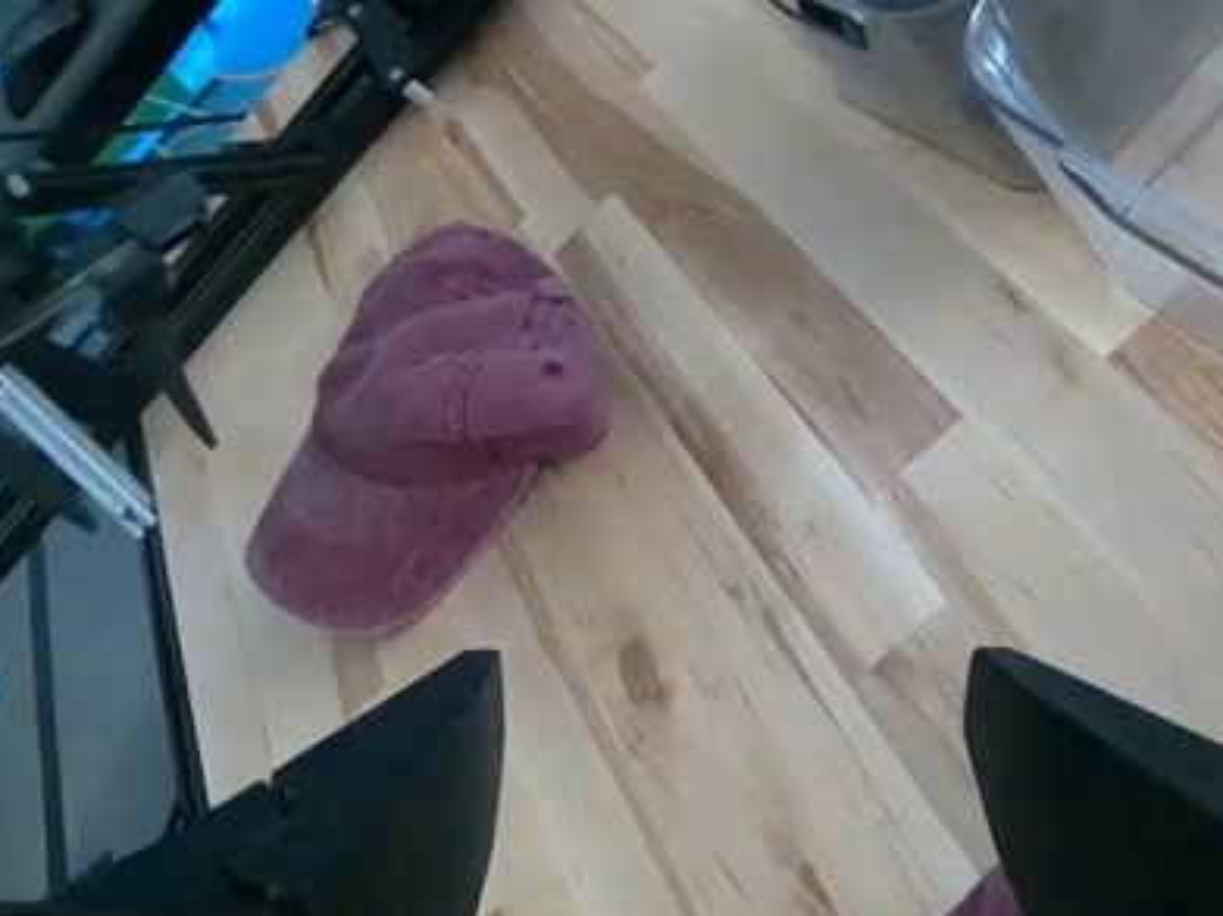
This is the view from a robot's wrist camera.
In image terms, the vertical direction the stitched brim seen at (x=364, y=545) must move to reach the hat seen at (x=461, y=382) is up.
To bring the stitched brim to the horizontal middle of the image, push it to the right.
